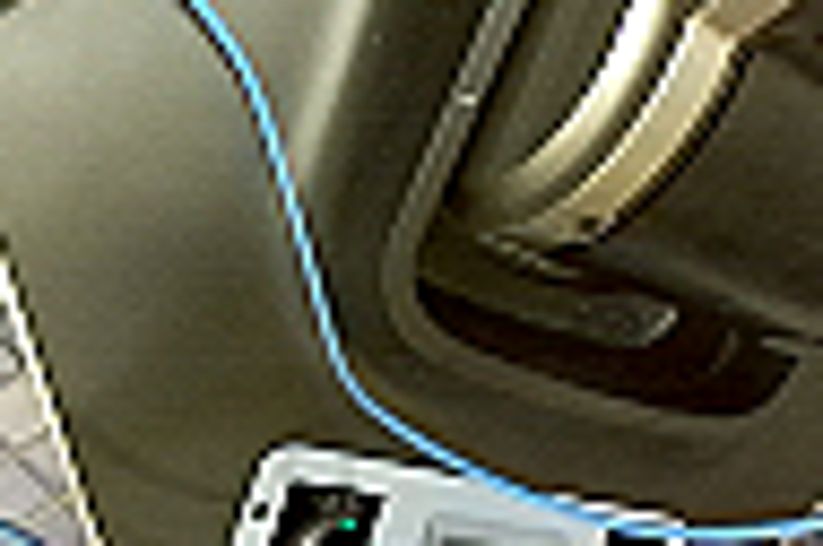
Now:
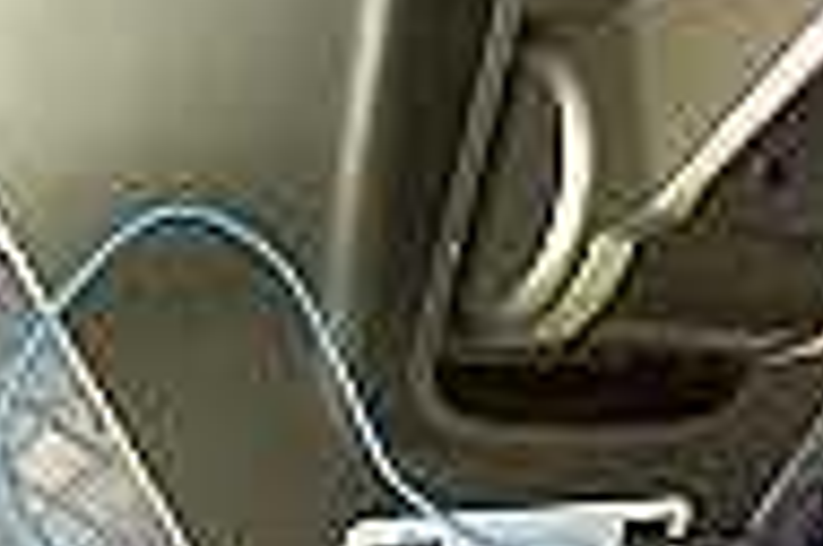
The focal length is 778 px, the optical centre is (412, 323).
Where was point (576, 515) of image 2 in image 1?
[553, 507]
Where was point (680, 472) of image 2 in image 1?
[685, 486]
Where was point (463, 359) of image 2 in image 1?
[447, 289]
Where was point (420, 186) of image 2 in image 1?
[444, 13]
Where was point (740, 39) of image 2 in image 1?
out of view
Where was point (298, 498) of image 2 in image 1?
[215, 392]
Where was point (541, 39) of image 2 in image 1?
out of view
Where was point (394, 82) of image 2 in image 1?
out of view
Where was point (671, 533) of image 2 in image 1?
out of view
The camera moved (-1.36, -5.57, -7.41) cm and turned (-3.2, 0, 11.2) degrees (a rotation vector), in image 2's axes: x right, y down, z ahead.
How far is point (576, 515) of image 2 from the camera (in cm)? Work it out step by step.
Match in image 1: (553, 507)
Lens distortion: small
Without the rotation = (553, 507) rotated by (3.2, 0, -11.2) degrees = (580, 432)
Shift in y = 432 - 515 = -83 px
Pixels from centre = 432 - 323 = 109 px
Depth = (focal length * move down - pixels from centre * move ahead) / shift = (778 * (-5.57) - 109 * (-7.41)) / (-83) = (-4333.46 - (-807.69)) / (-83) = -3525.77 / (-83) = 42.5 cm
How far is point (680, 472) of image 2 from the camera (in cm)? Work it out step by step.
Match in image 1: (685, 486)
Lens distortion: small
Without the rotation = (685, 486) rotated by (3.2, 0, -11.2) degrees = (705, 386)
Shift in y = 386 - 472 = -86 px
Pixels from centre = 386 - 323 = 63 px
Depth = (focal length * move down - pixels from centre * move ahead) / shift = (778 * (-5.57) - 63 * (-7.41)) / (-86) = (-4333.46 - (-466.83)) / (-86) = -3866.63 / (-86) = 45.0 cm
